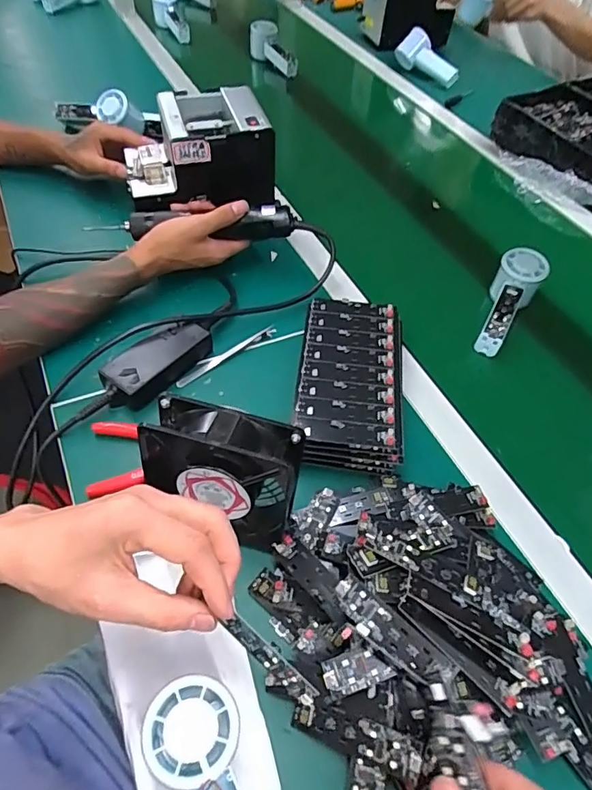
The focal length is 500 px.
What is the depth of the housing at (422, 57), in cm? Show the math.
Edge pixels: (405, 37), (449, 88)
Actual size across the view ≈ 14.6 cm
Apparent size = √((449 - 405)² + (88 - 37)²) = 67 px
Distance = focal length · actual size / apparent size = 500 · 14.6 / 67 = 109.0 cm
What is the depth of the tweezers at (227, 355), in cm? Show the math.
Edge pixels: (175, 384), (274, 327)
Actual size across the view ≈ 12.8 cm
Apparent size = √((274 - 175)² + (384 - 327)²) = 114 px
Distance = focal length · actual size / apparent size = 500 · 12.8 / 114 = 56.1 cm
